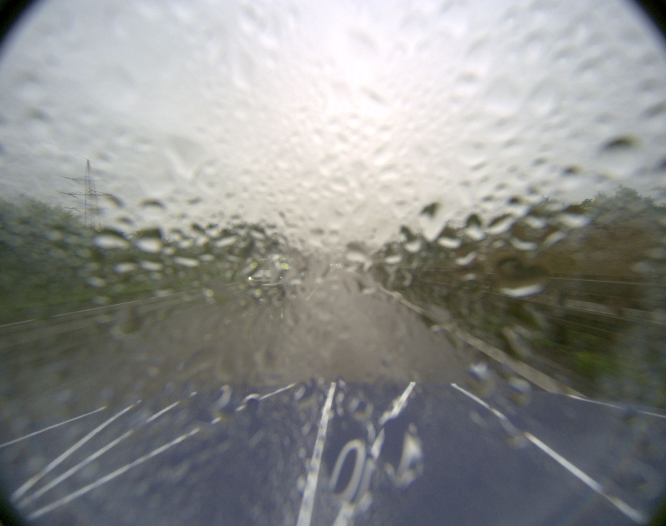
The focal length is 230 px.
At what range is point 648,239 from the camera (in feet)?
73.6

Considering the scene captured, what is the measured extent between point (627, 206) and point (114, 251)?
5286 cm

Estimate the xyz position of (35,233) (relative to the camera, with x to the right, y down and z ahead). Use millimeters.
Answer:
(-17922, -1907, 14014)

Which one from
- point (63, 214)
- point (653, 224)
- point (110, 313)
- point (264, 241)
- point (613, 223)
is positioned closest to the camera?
point (110, 313)

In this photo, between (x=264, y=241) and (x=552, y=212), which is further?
(x=264, y=241)

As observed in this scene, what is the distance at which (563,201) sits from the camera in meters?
34.8

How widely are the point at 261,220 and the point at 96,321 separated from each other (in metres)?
63.5

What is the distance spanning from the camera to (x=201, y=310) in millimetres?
8801

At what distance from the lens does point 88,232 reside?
19685 millimetres

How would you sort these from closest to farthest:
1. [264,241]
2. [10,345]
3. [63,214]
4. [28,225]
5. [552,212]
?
1. [10,345]
2. [28,225]
3. [63,214]
4. [552,212]
5. [264,241]

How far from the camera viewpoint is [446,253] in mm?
62791

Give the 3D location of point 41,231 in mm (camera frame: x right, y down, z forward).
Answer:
(-17459, -2017, 13957)

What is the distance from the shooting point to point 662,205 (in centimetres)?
2366

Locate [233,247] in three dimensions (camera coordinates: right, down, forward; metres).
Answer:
(-19.94, -3.52, 46.16)

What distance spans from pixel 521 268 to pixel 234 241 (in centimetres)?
5488

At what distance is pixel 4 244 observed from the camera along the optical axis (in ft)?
44.9

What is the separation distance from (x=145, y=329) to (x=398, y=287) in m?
10.5

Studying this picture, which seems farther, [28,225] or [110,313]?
[28,225]

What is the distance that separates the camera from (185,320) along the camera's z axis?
7.15 metres

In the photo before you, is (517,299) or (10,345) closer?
(10,345)

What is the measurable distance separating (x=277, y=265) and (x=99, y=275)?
47.1ft

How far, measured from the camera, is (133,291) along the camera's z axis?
1712cm

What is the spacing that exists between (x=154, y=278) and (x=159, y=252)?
587 centimetres
